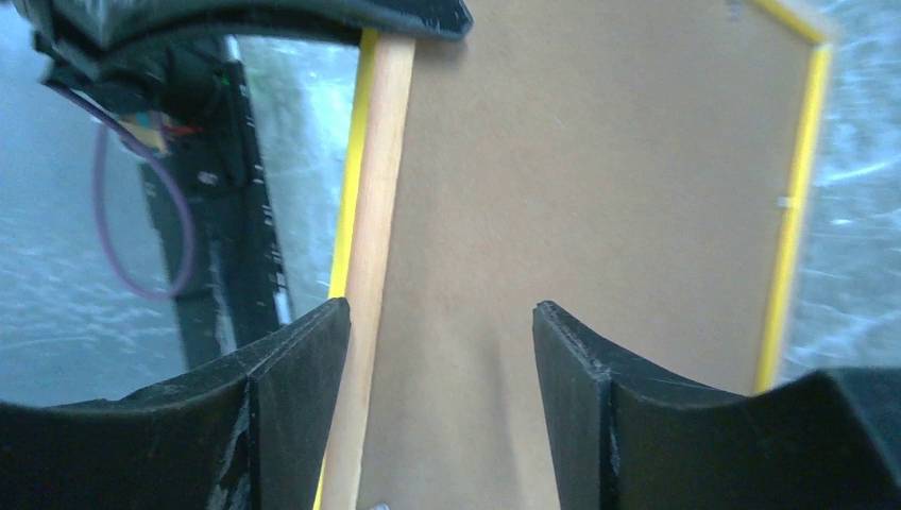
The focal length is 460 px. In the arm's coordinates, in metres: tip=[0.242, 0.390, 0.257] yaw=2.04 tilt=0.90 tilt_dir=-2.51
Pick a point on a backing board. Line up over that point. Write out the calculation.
Backing board: at (595, 190)
Going straight down, the gripper lands at: (462, 300)
Gap right in the picture ≈ 0.055 m
Gap up in the picture ≈ 0.049 m
Picture right, in the arm's axes = (cos(yaw), sin(yaw)) = (cos(2.04), sin(2.04)) = (-0.452, 0.892)
Picture up, in the arm's axes = (-sin(yaw), cos(yaw)) = (-0.892, -0.452)
Move = gap right × picture right + gap up × picture up = 0.055 × (-0.452, 0.892) + 0.049 × (-0.892, -0.452) = (-0.069, 0.027) m
Target = tip + move = (0.242, 0.390) + (-0.069, 0.027) = (0.173, 0.417) m
Length of the move = √((-0.069)² + 0.027²) = 0.074 m
Lined up already (within 0.02 m)? 0.074 ≥ 0.02, so no
